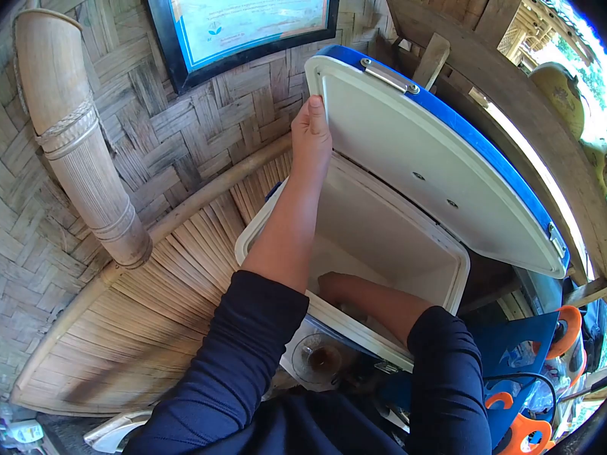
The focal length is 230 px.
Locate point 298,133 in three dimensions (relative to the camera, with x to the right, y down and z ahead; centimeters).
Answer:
(-0.6, -12.0, 28.2)

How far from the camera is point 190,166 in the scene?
37.2 centimetres

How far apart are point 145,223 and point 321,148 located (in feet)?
1.12

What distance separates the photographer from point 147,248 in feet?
1.05

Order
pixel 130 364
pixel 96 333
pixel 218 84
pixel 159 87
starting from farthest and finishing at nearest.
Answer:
1. pixel 130 364
2. pixel 96 333
3. pixel 218 84
4. pixel 159 87

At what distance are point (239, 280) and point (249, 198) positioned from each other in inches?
11.81

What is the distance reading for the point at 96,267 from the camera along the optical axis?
1.017ft

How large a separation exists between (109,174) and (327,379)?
0.64 m

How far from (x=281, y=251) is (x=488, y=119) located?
0.60m

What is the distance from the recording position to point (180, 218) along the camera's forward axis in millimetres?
396

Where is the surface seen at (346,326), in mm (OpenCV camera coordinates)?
(60, 135, 297)

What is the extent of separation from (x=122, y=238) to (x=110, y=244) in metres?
0.03

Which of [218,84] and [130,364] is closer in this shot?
[218,84]

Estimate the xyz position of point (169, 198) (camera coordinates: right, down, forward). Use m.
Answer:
(-0.248, -0.056, 0.379)

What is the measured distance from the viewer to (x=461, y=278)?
350 mm

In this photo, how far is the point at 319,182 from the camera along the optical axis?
0.952ft

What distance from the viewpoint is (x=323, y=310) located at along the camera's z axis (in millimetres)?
300

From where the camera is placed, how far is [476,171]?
0.15 meters

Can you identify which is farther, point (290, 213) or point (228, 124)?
point (228, 124)

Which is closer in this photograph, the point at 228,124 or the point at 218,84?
the point at 218,84

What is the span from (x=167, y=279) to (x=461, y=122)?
1.931 ft

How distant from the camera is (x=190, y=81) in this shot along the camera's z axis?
0.25 meters

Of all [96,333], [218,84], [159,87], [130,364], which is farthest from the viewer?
[130,364]
